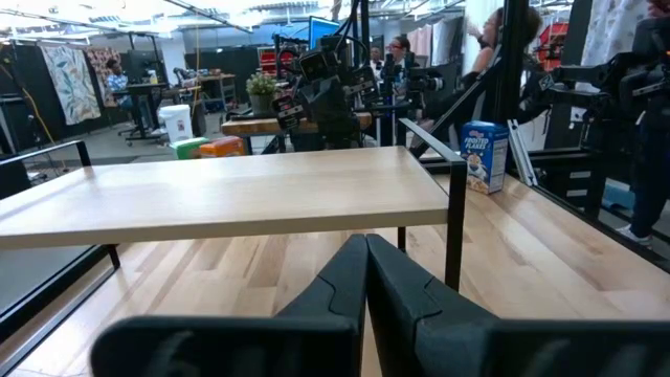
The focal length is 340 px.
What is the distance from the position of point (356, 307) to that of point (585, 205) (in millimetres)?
963

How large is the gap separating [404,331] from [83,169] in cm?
50.2

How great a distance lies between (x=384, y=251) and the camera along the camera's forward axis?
89 millimetres

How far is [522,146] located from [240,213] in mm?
658

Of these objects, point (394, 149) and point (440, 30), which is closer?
point (394, 149)

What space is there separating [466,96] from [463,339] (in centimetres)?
77.8

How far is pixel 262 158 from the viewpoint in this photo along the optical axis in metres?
0.423

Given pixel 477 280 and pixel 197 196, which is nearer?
pixel 197 196

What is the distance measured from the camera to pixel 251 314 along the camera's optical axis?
373 millimetres

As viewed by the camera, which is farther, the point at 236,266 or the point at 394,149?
the point at 236,266

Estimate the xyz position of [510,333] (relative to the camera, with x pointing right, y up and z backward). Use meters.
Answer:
(0.018, -0.015, -0.035)

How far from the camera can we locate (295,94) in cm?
58.9

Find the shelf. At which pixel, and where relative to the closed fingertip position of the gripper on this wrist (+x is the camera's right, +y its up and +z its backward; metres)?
(231, 194), offset (-0.103, 0.017, -0.191)

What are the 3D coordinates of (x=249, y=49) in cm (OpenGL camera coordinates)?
(-81.4, 132.0, -314.0)

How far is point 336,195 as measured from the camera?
0.930 feet

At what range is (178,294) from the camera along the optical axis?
415mm

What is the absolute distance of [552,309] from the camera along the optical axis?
0.345 meters

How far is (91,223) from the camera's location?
0.835 feet
